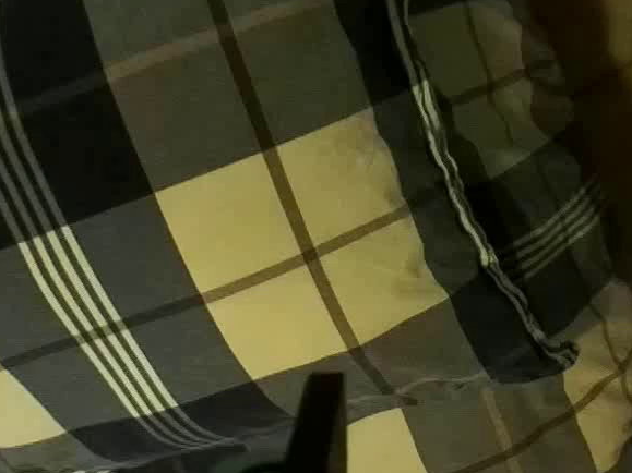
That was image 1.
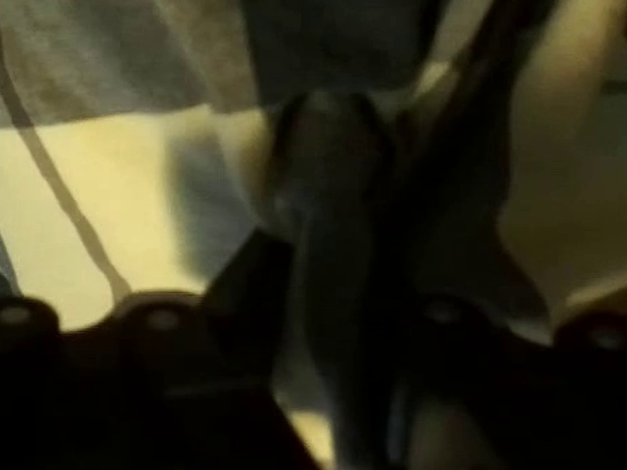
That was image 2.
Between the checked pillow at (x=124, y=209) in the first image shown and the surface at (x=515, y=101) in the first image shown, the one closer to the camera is the checked pillow at (x=124, y=209) in the first image shown.
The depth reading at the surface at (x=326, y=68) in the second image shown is 15.7 cm.
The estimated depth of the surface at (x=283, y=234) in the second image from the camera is 15.4 cm.
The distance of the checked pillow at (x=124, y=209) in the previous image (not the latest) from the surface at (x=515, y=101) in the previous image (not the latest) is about 38.2 cm.
